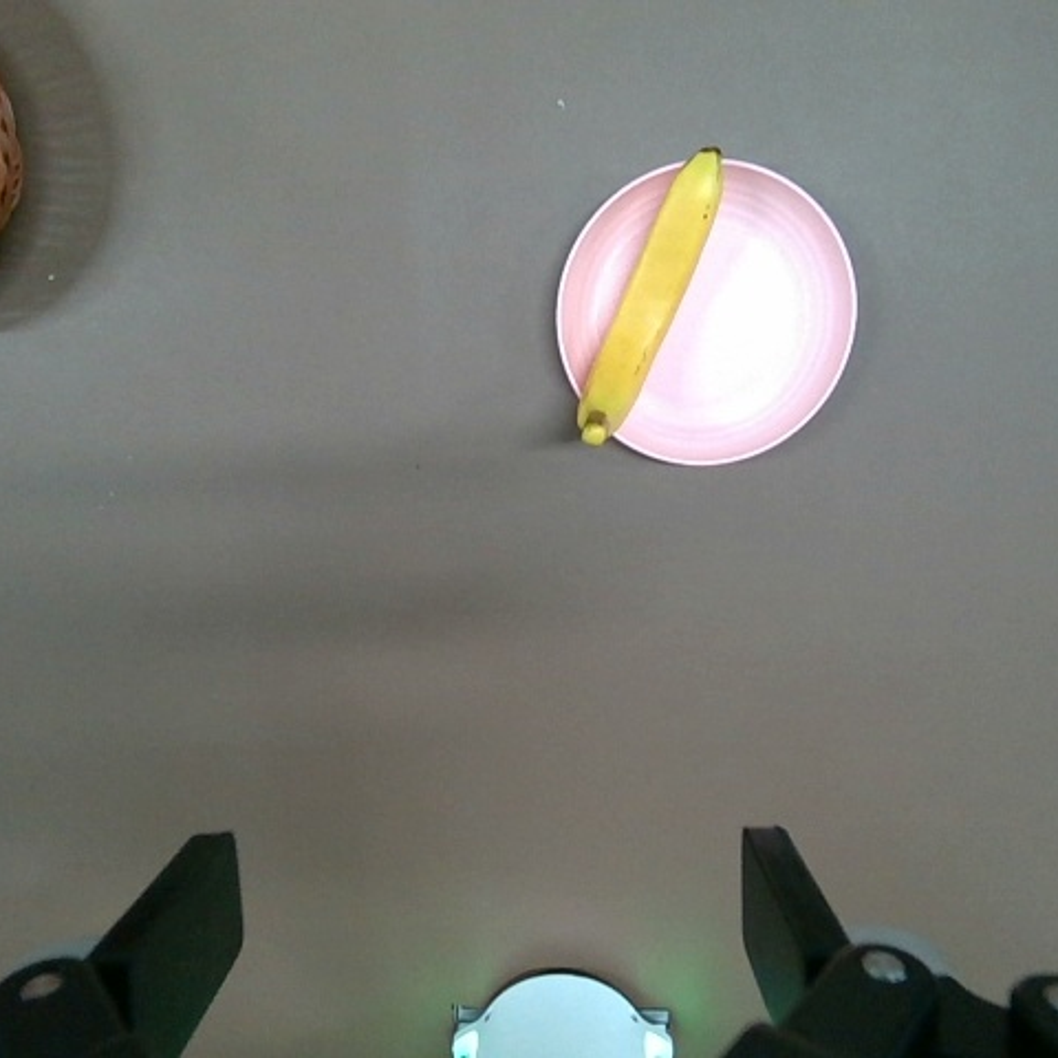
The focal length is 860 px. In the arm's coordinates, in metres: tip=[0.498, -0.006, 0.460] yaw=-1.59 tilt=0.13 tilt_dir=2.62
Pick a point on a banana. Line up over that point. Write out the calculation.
Banana: at (682, 230)
Where the gripper would land: (567, 467)
Offset right in the picture: about 0.073 m
Offset up in the picture: about 0.154 m
Picture right, in the arm's axes = (cos(yaw), sin(yaw)) = (cos(-1.59), sin(-1.59)) = (-0.019, -1.000)
Picture up, in the arm's axes = (-sin(yaw), cos(yaw)) = (1.000, -0.019)
Move = offset right * picture right + offset up * picture up = 0.073 * (-0.019, -1.000) + 0.154 * (1.000, -0.019) = (0.153, -0.076) m
New position = tip + move = (0.498, -0.006) + (0.153, -0.076) = (0.651, -0.082) m
Length of the move = sqrt(0.153^2 + (-0.076)^2) = 0.171 m
Already lined up (within 0.02 m)? 0.171 >= 0.02, so no
